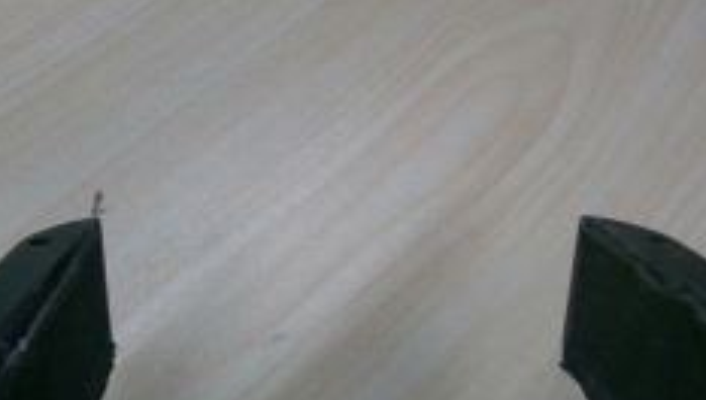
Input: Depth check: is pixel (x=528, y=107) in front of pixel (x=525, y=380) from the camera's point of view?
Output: no
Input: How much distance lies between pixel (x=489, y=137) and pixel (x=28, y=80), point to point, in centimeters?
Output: 10.4
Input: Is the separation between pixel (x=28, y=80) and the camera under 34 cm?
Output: yes
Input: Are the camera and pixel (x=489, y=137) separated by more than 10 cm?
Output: yes
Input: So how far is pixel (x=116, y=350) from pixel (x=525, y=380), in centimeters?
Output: 7.7
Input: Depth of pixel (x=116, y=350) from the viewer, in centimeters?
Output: 11.6
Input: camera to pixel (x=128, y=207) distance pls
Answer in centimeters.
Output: 13.0
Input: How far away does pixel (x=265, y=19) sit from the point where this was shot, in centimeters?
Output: 15.9
